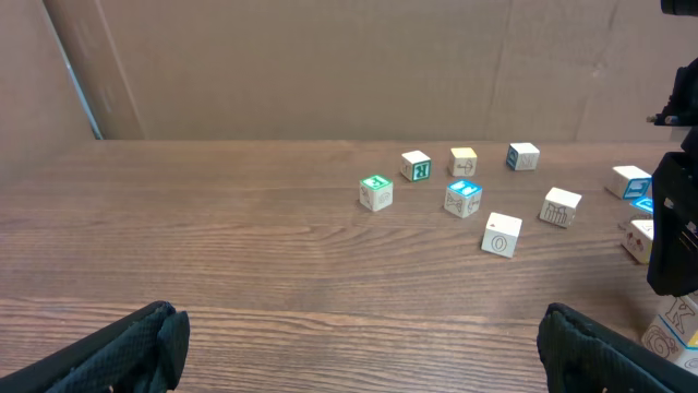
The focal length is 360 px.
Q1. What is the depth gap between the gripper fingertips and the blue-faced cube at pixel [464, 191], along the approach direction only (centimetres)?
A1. 29.4 centimetres

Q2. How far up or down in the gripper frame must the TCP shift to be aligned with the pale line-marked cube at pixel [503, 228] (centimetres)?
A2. down 10.7 centimetres

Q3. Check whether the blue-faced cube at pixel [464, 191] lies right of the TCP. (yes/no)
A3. yes

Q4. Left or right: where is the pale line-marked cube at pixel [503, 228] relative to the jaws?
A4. right

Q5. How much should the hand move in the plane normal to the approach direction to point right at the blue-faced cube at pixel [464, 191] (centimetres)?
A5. right 12.9 centimetres; down 9.9 centimetres

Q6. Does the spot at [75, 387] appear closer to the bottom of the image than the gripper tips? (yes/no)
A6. yes

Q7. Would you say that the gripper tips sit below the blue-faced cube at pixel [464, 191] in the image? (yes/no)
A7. yes

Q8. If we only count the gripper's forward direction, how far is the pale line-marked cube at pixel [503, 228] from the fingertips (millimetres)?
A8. 226 millimetres

